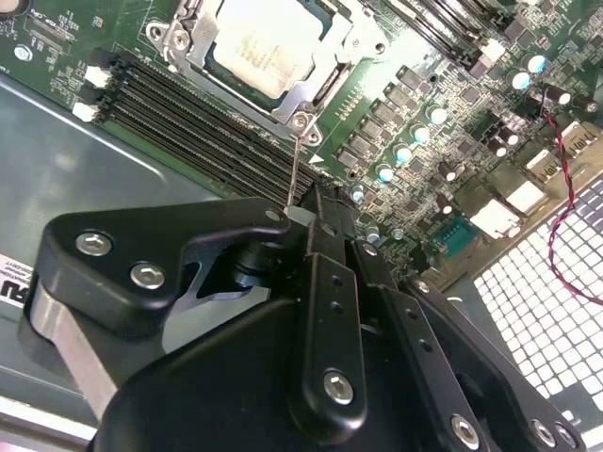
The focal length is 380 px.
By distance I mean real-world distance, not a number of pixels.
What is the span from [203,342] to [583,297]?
16.3 cm

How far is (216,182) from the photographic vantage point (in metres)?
0.222

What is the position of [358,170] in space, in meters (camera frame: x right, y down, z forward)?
(0.034, -0.031, 0.217)

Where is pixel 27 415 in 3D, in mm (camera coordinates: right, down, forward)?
(-173, 122, 235)

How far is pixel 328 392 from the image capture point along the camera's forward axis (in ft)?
0.199

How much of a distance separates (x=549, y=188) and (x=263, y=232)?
17.2 centimetres

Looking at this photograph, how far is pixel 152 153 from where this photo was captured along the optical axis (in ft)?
0.697

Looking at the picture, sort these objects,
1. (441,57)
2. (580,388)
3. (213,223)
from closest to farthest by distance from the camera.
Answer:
(213,223) → (580,388) → (441,57)

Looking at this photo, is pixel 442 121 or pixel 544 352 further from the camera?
pixel 442 121

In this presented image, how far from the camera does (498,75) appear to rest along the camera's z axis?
0.613 feet

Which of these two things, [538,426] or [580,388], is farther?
[580,388]

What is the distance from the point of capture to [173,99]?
19.7 cm

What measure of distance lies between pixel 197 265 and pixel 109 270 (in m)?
0.027

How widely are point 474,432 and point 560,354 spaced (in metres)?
0.120

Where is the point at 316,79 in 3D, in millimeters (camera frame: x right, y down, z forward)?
(8, -72, 185)

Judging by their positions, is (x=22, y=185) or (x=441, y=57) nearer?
(x=441, y=57)

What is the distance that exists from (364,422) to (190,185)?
18.2cm

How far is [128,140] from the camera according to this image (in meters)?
0.208

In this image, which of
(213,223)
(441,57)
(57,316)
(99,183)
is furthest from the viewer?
(99,183)

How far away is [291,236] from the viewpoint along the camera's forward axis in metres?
0.115

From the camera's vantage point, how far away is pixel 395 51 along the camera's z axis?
0.182 meters

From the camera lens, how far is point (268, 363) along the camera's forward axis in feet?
0.226

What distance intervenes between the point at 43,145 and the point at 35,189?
0.112ft
